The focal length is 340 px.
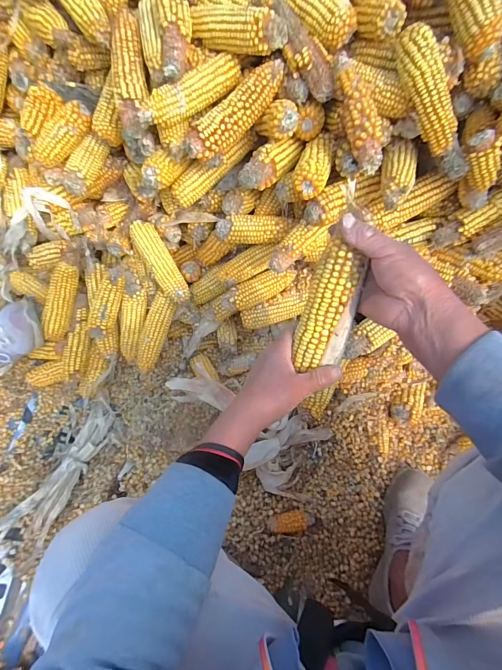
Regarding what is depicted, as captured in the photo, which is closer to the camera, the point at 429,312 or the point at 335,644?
the point at 429,312

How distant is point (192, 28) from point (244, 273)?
0.360 meters

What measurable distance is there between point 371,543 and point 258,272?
0.520 metres

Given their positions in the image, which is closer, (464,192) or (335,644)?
(335,644)

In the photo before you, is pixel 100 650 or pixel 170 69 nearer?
pixel 100 650

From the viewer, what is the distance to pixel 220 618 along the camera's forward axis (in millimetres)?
332

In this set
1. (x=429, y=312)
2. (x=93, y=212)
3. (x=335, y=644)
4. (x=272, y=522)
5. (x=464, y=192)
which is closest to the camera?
(x=429, y=312)

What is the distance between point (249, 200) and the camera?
615mm

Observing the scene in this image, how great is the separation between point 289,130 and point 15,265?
59.4 centimetres

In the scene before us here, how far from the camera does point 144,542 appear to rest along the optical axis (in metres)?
0.259

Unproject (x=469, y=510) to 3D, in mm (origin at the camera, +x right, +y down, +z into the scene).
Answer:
(206, 165, 321)

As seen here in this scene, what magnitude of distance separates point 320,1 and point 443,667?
69.8cm

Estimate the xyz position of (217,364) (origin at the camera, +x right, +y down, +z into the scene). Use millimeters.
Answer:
(-76, 68, 771)

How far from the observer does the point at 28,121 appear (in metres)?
0.568

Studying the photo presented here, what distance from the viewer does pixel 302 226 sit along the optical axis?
21.92 inches

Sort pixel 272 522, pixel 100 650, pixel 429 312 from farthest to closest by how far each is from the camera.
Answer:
pixel 272 522 > pixel 429 312 > pixel 100 650

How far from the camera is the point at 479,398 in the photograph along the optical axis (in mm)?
256

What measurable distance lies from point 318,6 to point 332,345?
46.2cm

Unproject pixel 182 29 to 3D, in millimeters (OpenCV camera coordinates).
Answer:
(-92, -408, 454)

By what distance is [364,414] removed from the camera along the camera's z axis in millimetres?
673

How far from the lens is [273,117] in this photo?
1.573 feet

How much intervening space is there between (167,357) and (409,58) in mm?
654

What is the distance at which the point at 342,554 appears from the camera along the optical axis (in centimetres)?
60.3
